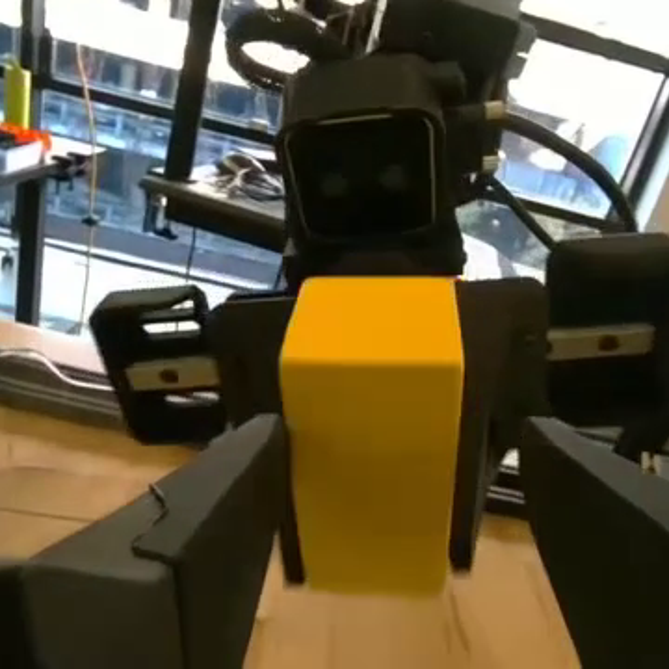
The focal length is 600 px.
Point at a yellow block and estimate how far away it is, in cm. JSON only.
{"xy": [372, 363], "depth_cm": 10.2}
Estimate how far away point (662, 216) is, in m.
3.037
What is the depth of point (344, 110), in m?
0.178
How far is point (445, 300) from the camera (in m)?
0.115
